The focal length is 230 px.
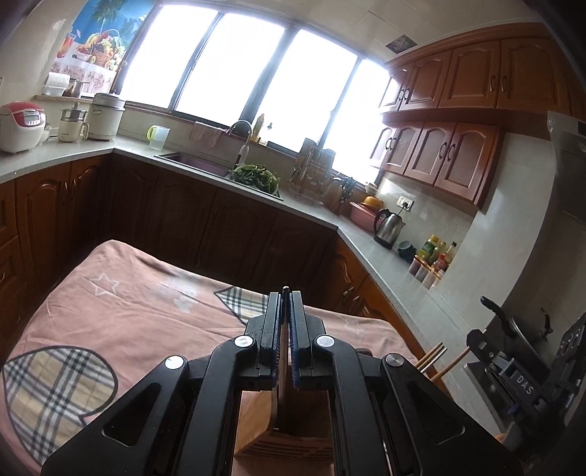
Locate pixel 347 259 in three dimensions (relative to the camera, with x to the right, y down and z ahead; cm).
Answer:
(32.4, 9.7, 109.0)

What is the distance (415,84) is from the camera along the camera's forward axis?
1.057m

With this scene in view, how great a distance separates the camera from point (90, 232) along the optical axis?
101.9 centimetres

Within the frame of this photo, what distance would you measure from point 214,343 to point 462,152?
4.152 ft

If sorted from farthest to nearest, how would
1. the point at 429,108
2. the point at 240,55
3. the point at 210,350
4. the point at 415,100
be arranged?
the point at 240,55
the point at 415,100
the point at 429,108
the point at 210,350

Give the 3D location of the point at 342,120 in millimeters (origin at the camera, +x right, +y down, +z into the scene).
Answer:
(539, -1059, 1754)

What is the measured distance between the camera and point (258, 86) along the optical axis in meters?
1.554

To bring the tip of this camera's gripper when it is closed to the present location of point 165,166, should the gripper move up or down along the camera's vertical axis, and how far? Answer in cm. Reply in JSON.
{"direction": "up", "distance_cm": 43.4}

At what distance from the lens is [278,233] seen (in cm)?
128.5

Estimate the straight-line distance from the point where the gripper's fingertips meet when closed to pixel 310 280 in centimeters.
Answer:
129.1

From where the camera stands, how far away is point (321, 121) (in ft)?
5.712

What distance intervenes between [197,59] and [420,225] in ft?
7.262

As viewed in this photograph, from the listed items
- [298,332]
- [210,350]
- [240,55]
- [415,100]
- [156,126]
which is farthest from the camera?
[240,55]

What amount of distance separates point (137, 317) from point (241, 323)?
0.628ft

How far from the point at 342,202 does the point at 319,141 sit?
60.4 centimetres

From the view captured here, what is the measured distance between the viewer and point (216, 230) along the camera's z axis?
4.084ft

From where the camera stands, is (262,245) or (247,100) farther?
(247,100)

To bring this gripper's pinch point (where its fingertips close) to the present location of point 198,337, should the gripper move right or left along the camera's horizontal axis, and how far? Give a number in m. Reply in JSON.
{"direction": "left", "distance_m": 0.136}

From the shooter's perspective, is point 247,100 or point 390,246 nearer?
point 390,246

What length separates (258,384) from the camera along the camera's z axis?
66 mm

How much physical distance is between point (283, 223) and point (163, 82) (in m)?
1.673

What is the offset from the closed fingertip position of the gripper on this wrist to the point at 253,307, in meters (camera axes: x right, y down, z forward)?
(-0.060, 0.107, 0.329)

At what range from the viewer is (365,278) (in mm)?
902

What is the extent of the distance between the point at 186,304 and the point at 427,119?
5.047 ft

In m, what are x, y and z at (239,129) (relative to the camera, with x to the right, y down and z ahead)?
(-0.313, -0.817, 1.513)

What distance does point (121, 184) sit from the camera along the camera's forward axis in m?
1.052

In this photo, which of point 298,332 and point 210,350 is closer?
point 298,332
